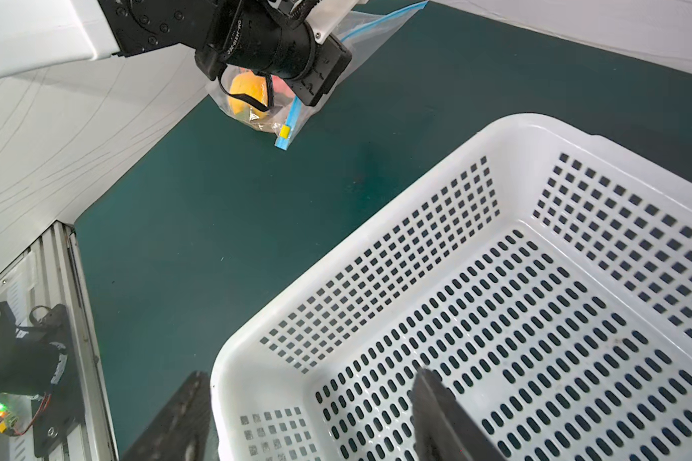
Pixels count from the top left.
(1) How far should the hand move laterally to line up with the white basket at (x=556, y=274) in millimetres? A rough figure will do.
Solution: 232 mm right
(2) What forward distance along the gripper's pointing direction separates the fingertips from the white basket in millimetres? A rough figure will do.
Solution: 187 mm
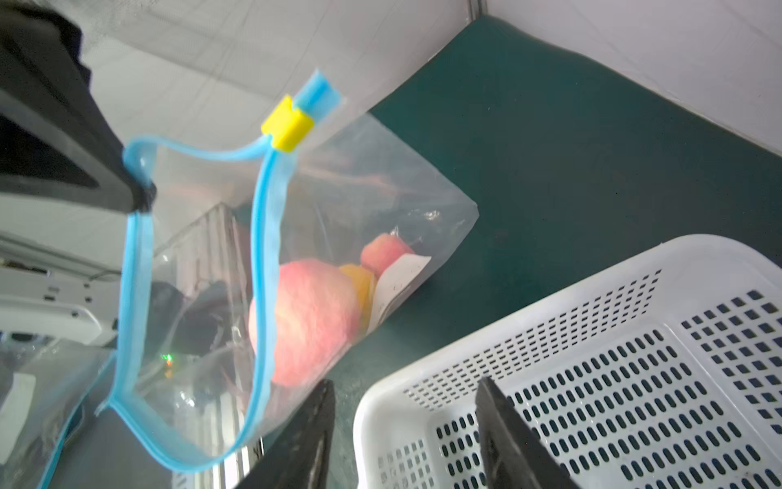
(3) How far should the hand move laterally to line up with the white basket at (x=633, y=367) in millimetres? A rough figure will do.
Solution: 241 mm right
(4) What forward distance along the gripper's pointing direction separates the fingertips from the white basket in millimetres? A rough figure will do.
Solution: 136 mm
